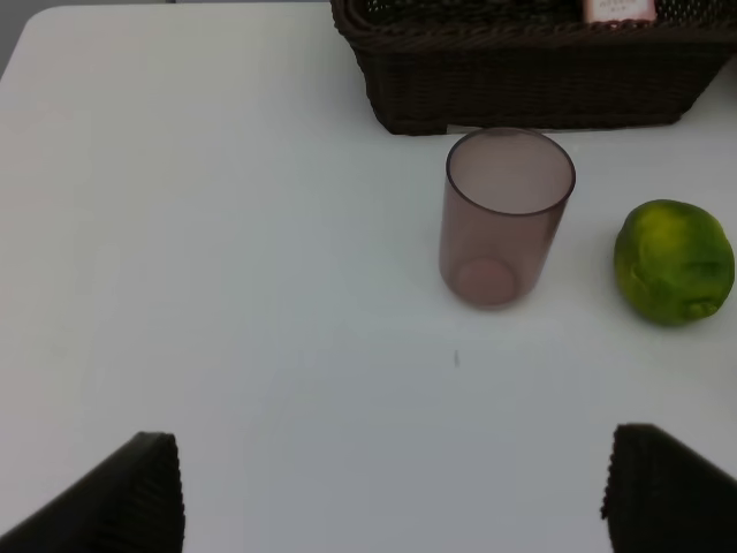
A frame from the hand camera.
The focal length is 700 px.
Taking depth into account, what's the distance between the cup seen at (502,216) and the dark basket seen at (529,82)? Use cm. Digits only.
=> 17.1
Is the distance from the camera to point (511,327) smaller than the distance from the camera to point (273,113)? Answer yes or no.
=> Yes.
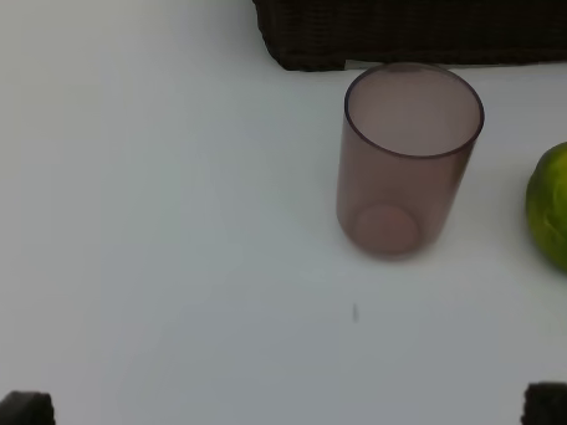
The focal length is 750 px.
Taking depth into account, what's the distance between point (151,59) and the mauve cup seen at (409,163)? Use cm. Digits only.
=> 25.4
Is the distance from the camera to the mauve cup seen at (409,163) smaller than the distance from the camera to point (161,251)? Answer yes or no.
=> Yes.
